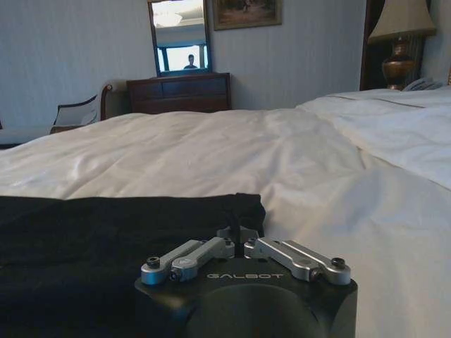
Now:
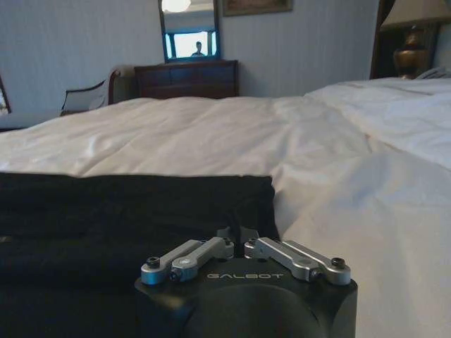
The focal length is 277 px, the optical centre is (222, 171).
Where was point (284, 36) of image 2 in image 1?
[274, 49]
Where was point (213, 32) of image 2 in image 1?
[205, 46]
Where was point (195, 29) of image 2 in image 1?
[187, 43]
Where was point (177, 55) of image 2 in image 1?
[170, 69]
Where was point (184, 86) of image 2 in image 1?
[177, 100]
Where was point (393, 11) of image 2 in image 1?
[380, 23]
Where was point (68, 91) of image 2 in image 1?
[60, 106]
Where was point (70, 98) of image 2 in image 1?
[61, 113]
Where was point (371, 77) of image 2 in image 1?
[360, 88]
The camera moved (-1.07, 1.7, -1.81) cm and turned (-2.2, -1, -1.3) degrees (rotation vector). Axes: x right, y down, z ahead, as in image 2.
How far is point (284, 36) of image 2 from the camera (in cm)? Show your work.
In image 1: (274, 49)
Lens distortion: small
With the camera's turn undone = (274, 49) rotated by (2.2, 1, 1.3) degrees = (283, 37)
Shift in x = 283 - 284 = -1 px, too small to triangulate
Depth by eye ≈ 327.8 cm
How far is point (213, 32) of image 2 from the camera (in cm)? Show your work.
In image 1: (205, 46)
Lens distortion: small
With the camera's turn undone = (205, 46) rotated by (2.2, 1, 1.3) degrees = (213, 33)
Shift in y = 33 - 32 = 1 px, too small to triangulate
Depth by eye ≈ 331.4 cm
